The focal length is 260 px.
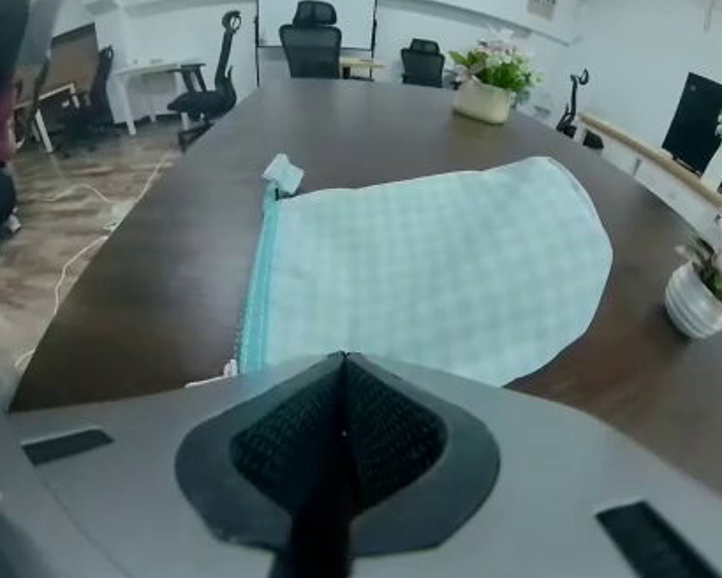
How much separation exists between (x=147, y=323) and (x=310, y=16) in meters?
2.352

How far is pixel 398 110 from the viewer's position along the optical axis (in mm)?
471

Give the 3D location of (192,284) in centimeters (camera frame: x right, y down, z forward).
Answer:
(-10.7, 0.1, 15.3)

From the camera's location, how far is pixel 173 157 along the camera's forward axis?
182.0 centimetres

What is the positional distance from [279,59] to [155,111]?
1809 mm

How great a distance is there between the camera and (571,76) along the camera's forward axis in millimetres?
1909

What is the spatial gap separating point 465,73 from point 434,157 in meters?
0.355

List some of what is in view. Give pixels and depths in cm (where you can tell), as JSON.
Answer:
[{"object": "bigger vase", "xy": [490, 101], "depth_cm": 44.8}, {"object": "pouch", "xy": [437, 266]}]

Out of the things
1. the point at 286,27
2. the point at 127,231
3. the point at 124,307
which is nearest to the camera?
the point at 124,307

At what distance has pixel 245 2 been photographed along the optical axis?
5.340 feet

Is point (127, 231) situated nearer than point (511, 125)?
Yes

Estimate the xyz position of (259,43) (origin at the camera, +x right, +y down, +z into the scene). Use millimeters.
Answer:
(-1071, -2515, 1896)

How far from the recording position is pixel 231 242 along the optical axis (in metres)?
0.181

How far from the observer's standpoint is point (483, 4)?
178.7cm

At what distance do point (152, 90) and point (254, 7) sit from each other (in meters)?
1.659

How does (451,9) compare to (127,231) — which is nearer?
(127,231)

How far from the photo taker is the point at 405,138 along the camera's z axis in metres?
0.355

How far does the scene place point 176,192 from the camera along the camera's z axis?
210 mm
